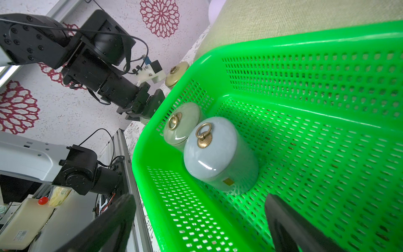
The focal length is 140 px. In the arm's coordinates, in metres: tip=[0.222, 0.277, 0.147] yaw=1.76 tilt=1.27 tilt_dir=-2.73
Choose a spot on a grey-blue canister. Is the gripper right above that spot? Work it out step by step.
Grey-blue canister: pixel (217, 152)
Going straight down, the gripper lands at: (262, 230)
Error right in the picture ~ -0.005 m
Error up in the picture ~ 0.059 m
Picture right, in the arm's axes = (cos(yaw), sin(yaw)) = (cos(1.76), sin(1.76)) = (-0.188, 0.982)
Picture up, in the arm's axes = (-sin(yaw), cos(yaw)) = (-0.982, -0.188)
Move = error right * picture right + error up * picture up = -0.005 * (-0.188, 0.982) + 0.059 * (-0.982, -0.188) = (-0.057, -0.016) m
New position = tip + move = (0.222, 0.277) + (-0.057, -0.016) = (0.165, 0.261) m
Length of the move = sqrt((-0.057)**2 + (-0.016)**2) = 0.059 m
Lined up (within 0.02 m)? 0.059 >= 0.02, so no
